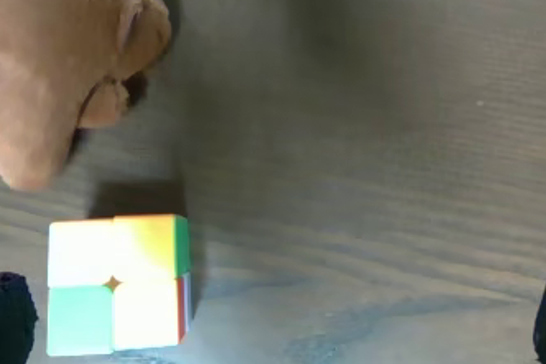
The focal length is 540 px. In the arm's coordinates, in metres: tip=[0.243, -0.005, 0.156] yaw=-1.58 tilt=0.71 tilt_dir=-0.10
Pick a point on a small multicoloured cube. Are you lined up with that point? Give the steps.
Small multicoloured cube: pixel (117, 284)
Going straight down, the gripper lands at: (248, 269)
Error right in the image ~ -0.052 m
Error up in the image ~ -0.003 m
Image right, in the arm's axes = (cos(yaw), sin(yaw)) = (cos(-1.58), sin(-1.58)) = (-0.009, -1.000)
Image up, in the arm's axes = (-sin(yaw), cos(yaw)) = (1.000, -0.009)
Move = error right * image right + error up * image up = -0.052 * (-0.009, -1.000) + (-0.003) * (1.000, -0.009) = (-0.003, 0.052) m
Target = tip + move = (0.243, -0.005) + (-0.003, 0.052) = (0.240, 0.047) m
Length of the move = sqrt((-0.003)**2 + 0.052**2) = 0.052 m
Lined up (within 0.02 m)? 0.052 >= 0.02, so no
